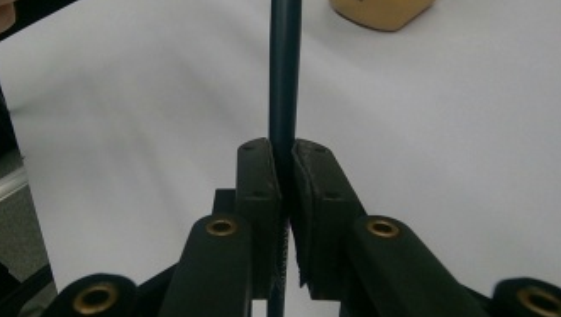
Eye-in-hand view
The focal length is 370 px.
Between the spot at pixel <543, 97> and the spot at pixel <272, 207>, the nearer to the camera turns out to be the spot at pixel <272, 207>.
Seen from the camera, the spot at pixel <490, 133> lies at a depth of 21.5 cm.
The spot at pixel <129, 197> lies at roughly 23.0 cm from the camera.
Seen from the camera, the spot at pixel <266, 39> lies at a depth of 30.2 cm.
